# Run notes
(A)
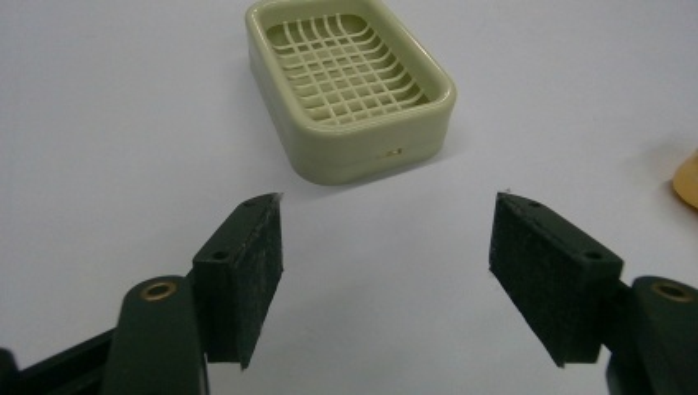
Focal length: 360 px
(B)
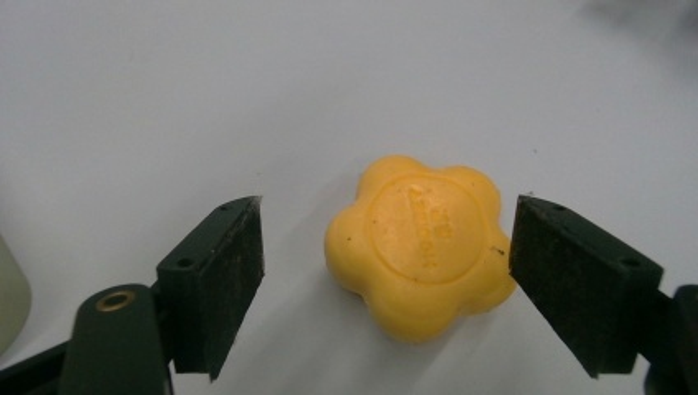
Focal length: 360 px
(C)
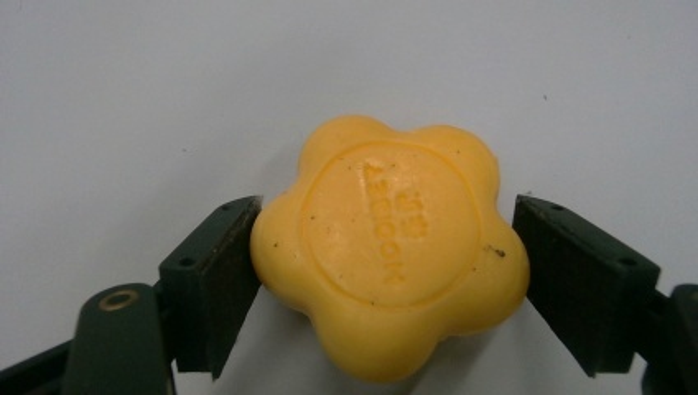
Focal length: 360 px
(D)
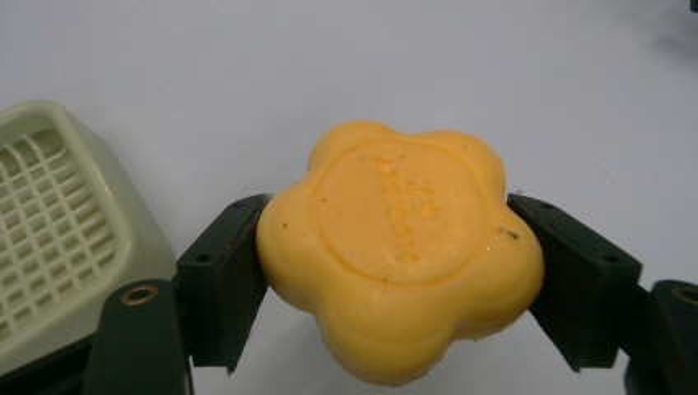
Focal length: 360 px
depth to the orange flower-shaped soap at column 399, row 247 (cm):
6.8
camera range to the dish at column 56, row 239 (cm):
16.1
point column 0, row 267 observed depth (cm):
15.7
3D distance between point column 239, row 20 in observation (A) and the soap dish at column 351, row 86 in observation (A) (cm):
12.2
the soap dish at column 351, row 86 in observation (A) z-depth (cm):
19.5
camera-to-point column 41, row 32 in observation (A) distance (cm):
23.5
